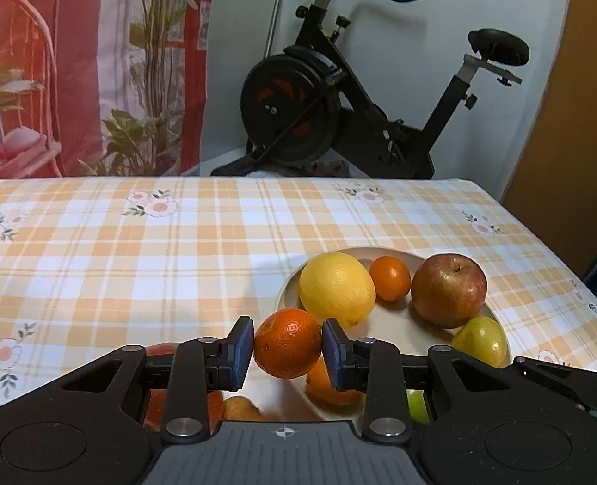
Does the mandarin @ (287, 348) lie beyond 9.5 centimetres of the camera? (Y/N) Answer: Y
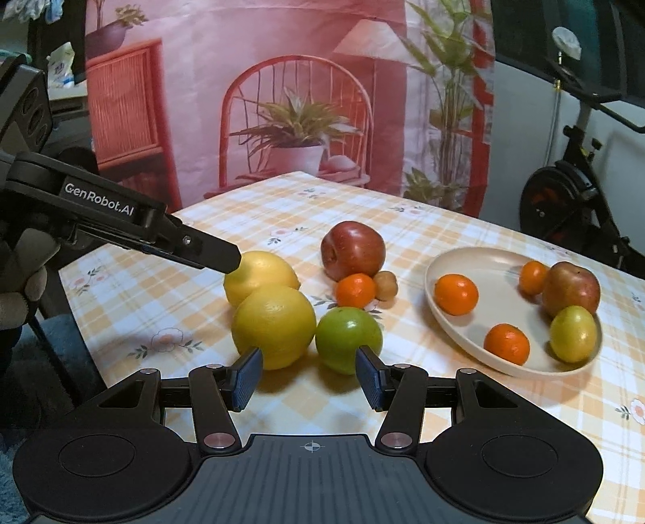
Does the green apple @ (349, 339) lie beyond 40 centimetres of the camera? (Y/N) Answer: N
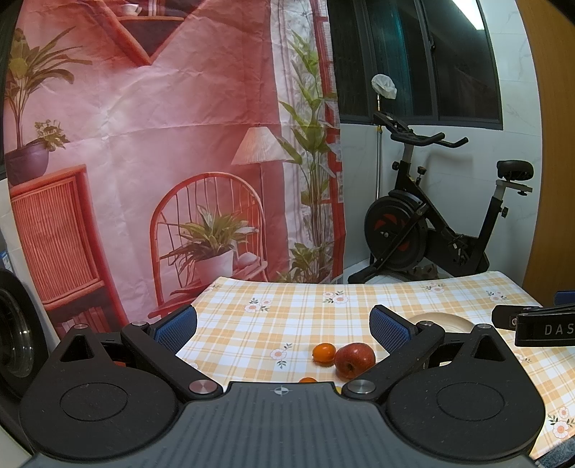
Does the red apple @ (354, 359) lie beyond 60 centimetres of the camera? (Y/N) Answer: N
